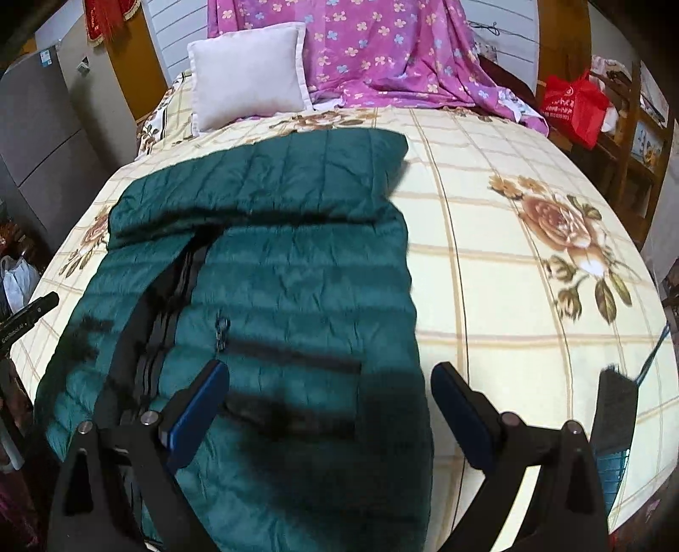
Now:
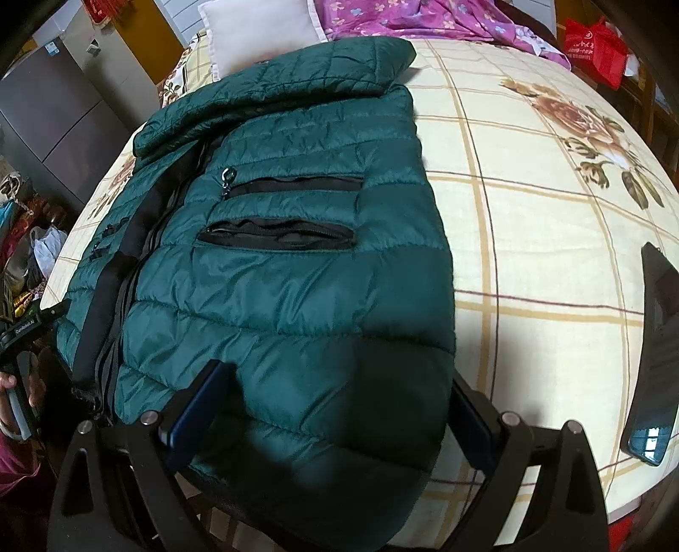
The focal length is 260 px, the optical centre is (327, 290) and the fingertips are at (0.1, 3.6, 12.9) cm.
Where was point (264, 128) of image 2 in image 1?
[253, 254]
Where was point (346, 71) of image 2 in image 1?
[342, 194]
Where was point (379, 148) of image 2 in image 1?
[378, 324]
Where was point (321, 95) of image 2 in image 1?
[313, 218]
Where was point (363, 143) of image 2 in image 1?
[361, 311]
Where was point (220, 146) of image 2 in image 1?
[205, 264]
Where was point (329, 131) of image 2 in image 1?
[325, 283]
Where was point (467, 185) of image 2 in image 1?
[452, 349]
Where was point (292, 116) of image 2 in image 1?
[281, 239]
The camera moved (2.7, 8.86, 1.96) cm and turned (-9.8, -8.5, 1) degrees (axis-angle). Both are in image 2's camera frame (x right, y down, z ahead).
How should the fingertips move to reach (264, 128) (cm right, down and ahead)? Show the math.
In image 1: (253, 254)
Lens distortion: too large to triangulate
Depth by eye ≈ 22.2 cm
Right of the camera ≈ -6.4 cm
Down from the camera ≈ -16.4 cm
From the fingertips = (right, down, depth) − fingertips = (-6.4, -16.4, 22.2) − (0.1, 3.6, 12.9) = (-6.5, -20.0, 9.3) cm
Would closing now pinch that exact spot? no
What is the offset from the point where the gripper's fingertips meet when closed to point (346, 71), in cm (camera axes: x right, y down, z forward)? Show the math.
In image 1: (342, 194)
Lens distortion: too large to triangulate
Depth by eye ≈ 19.4 cm
Right of the camera ≈ 1.9 cm
Down from the camera ≈ -22.1 cm
From the fingertips = (right, down, depth) − fingertips = (1.9, -22.1, 19.4) − (0.1, 3.6, 12.9) = (1.8, -25.7, 6.5) cm
Would closing now pinch that exact spot? no
